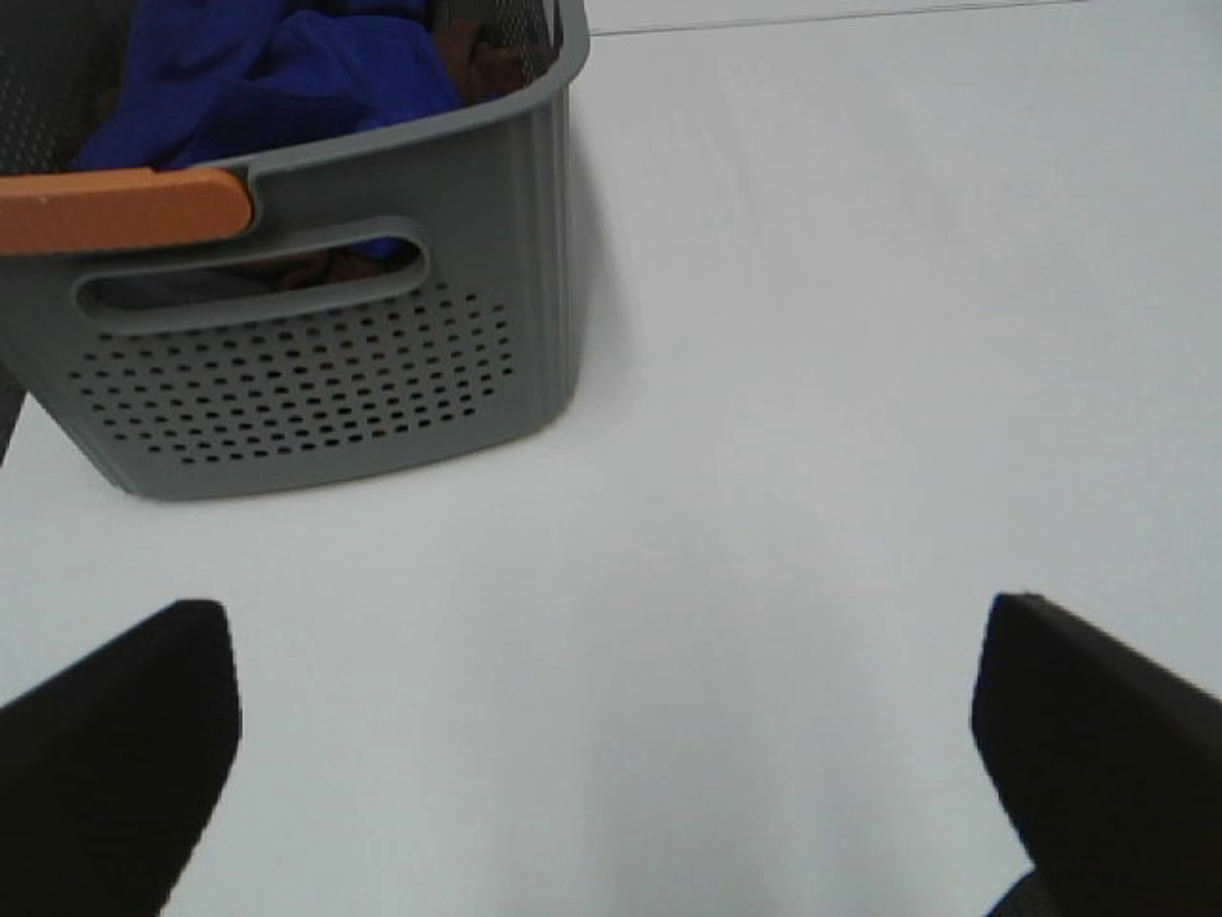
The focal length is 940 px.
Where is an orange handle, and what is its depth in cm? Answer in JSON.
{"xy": [115, 209], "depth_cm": 29.2}
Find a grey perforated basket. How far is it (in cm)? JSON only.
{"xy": [346, 365], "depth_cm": 38.2}
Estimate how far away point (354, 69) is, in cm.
52.3
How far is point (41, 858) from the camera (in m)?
0.081
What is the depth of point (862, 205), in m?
0.569
